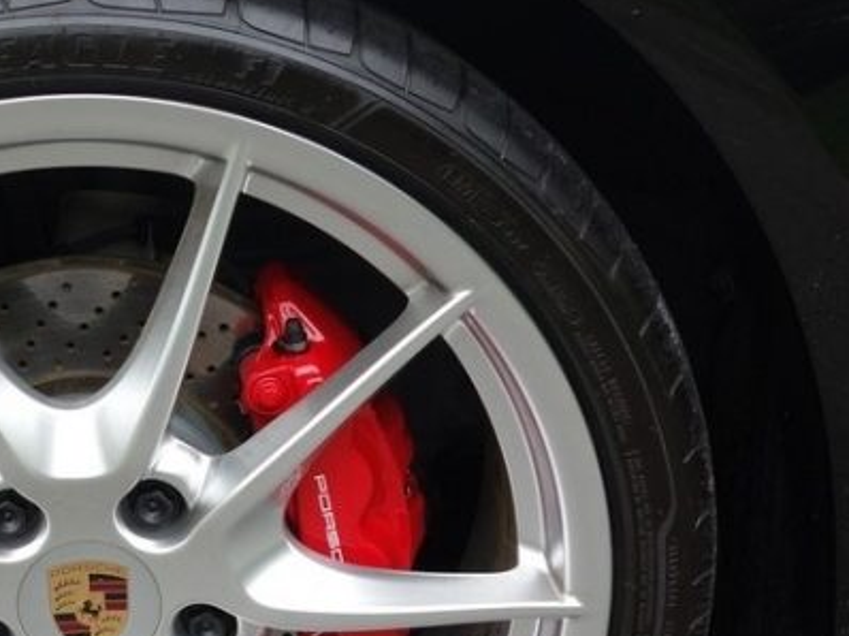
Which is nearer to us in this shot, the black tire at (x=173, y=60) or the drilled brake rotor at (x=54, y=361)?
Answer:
The black tire, it seems.
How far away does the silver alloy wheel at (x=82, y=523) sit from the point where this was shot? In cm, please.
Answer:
It's 110.4 cm away.
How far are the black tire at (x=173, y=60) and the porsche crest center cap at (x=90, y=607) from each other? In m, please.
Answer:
Looks like 0.290 m.
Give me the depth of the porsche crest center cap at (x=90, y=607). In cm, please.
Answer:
It's 113.3 cm away.
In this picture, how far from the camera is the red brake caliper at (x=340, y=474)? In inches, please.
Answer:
The red brake caliper at (x=340, y=474) sits about 47.0 in away.
